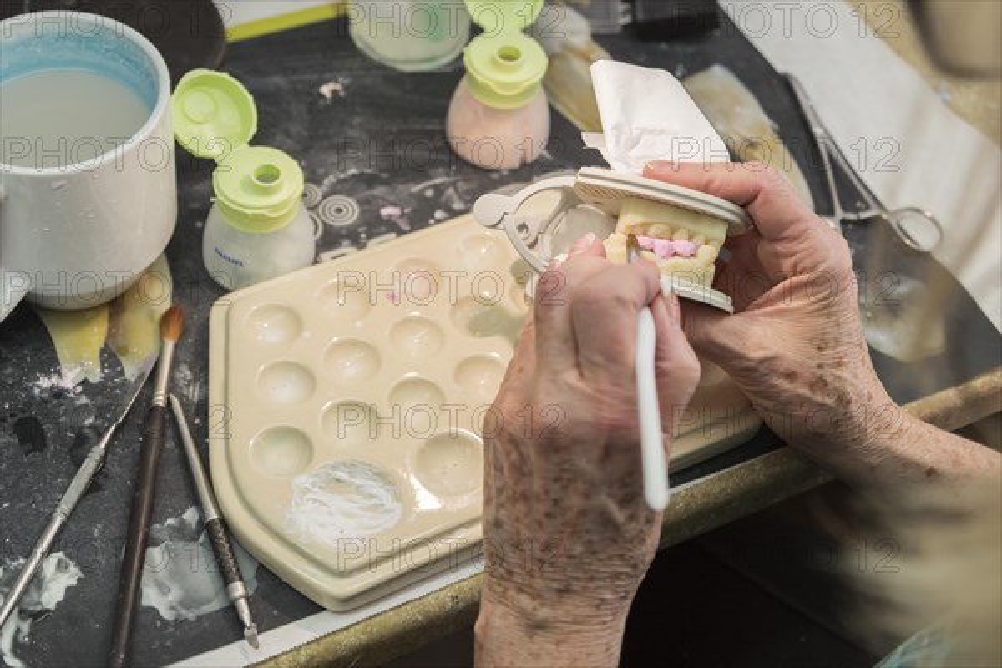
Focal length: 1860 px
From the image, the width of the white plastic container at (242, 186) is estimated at 4 cm.
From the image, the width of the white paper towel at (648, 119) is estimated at 5 cm.
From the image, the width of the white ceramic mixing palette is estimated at 16 cm.
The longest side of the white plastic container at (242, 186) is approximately 11 cm.
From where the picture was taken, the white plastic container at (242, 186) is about 92 cm away.
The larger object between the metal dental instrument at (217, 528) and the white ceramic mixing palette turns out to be the white ceramic mixing palette.
